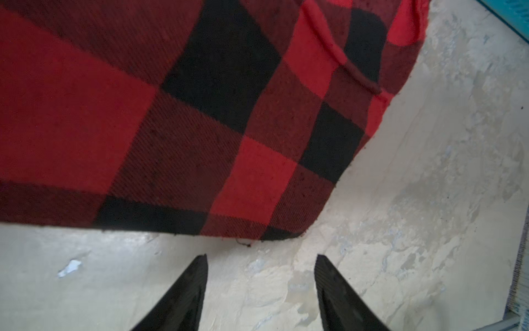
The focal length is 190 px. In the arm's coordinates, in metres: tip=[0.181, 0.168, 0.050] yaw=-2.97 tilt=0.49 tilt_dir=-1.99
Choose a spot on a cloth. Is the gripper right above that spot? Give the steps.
Cloth: at (191, 116)
Going straight down, the gripper lands at: (244, 237)
Error right in the image ~ -0.031 m
Error up in the image ~ 0.072 m
Image right, in the arm's axes = (cos(yaw), sin(yaw)) = (cos(-2.97), sin(-2.97)) = (-0.985, -0.171)
Image up, in the arm's axes = (-sin(yaw), cos(yaw)) = (0.171, -0.985)
Move = error right * image right + error up * image up = -0.031 * (-0.985, -0.171) + 0.072 * (0.171, -0.985) = (0.043, -0.066) m
New position = tip + move = (0.181, 0.168) + (0.043, -0.066) = (0.224, 0.102) m
Length of the move = sqrt(0.043**2 + (-0.066)**2) = 0.079 m
Lined up (within 0.02 m)? 0.079 >= 0.02, so no
